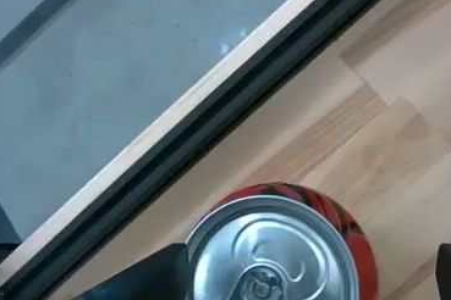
[INFO] the black rail @ (182, 128) side relative to gripper (left/right): Left
[INFO] remaining stroke from the fingertips to the black rail @ (182, 128): 145 mm
[INFO] left or right from the gripper to the red can @ (268, 293): Left
[INFO] the red can @ (268, 293) range from camera: 111 mm
